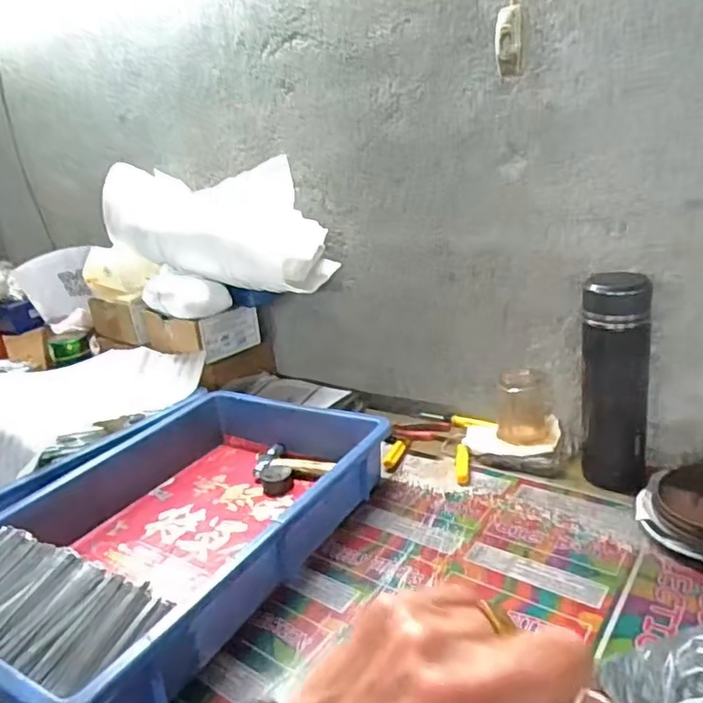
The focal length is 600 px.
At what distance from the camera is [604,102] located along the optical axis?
23.34 inches

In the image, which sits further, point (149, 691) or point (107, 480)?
point (107, 480)

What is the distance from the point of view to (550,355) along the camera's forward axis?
2.346 feet

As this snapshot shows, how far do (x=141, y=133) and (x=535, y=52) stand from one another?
0.666m

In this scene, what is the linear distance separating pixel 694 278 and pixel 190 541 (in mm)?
588

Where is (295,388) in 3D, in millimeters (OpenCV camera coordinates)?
(-85, 57, 909)

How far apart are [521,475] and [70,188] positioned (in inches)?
39.74

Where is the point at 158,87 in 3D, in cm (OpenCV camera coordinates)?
(-30.5, -41.7, 94.0)

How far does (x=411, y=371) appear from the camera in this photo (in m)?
0.851

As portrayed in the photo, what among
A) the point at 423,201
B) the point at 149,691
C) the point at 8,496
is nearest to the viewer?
the point at 149,691

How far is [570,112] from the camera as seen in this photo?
0.612 metres

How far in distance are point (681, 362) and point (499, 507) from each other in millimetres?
248

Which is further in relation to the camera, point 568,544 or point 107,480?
point 107,480

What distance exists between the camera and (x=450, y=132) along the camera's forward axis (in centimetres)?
69.2

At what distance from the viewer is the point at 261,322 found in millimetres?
933

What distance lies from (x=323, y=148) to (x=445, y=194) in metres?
0.189

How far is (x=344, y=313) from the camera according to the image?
0.874 m

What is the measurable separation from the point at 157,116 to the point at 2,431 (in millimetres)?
546

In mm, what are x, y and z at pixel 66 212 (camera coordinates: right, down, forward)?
(-568, -278, 1188)

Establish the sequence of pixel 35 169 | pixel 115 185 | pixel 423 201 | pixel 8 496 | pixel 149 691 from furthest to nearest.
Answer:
pixel 35 169 → pixel 115 185 → pixel 423 201 → pixel 8 496 → pixel 149 691

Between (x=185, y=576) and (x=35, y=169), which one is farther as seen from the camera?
(x=35, y=169)

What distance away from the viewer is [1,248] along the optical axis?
1237 mm

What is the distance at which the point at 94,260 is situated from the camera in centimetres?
99.7
